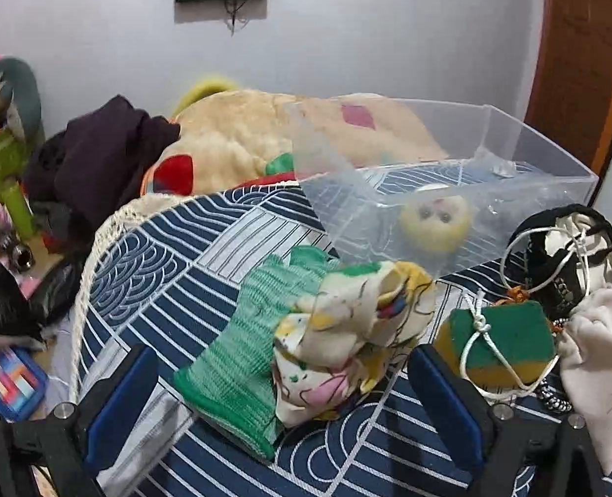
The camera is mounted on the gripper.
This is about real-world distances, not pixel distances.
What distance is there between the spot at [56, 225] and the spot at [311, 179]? 62.6 centimeters.
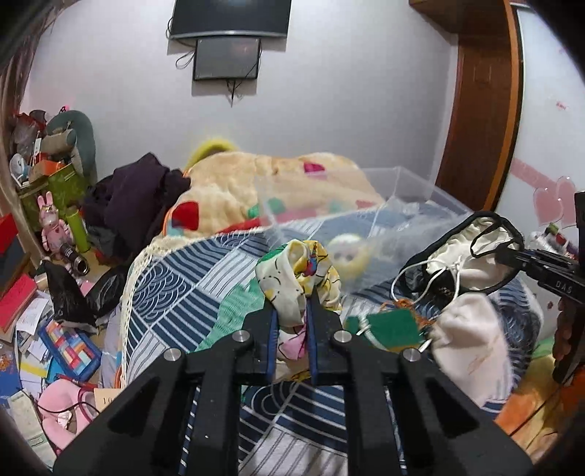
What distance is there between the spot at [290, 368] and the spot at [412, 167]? 233.5 centimeters.
